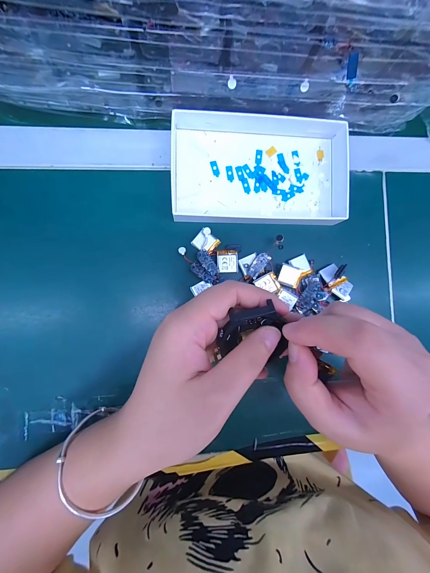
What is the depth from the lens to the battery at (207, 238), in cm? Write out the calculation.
Opposite edges: (210, 228), (194, 247)
Actual size across the view ≈ 2.5 cm
Size in pixels = √((210 - 194)² + (247 - 228)²) = 25 px
Focal length ≈ 250 px
Depth = focal length × actual size / size in pixels = 250 × 2.5 / 25 = 25.0 cm
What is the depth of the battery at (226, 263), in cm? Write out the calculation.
Opposite edges: (227, 249), (227, 273)
Actual size across the view ≈ 2.4 cm
Size in pixels = 273 - 249 = 24 px
Depth = focal length × actual size / size in pixels = 250 × 2.4 / 24 = 25.0 cm
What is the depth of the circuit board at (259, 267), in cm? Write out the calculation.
Opposite edges: (266, 253), (250, 277)
Actual size across the view ≈ 3.0 cm
Size in pixels = √((266 - 250)² + (277 - 253)²) = 29 px
Depth = focal length × actual size / size in pixels = 250 × 3.0 / 29 = 25.9 cm
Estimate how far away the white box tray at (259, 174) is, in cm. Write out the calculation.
Opposite edges: (170, 165), (349, 169)
Actual size across the view ≈ 18.2 cm
Size in pixels = √((349 - 170)² + (169 - 165)²) = 179 px
Depth = focal length × actual size / size in pixels = 250 × 18.2 / 179 = 25.4 cm
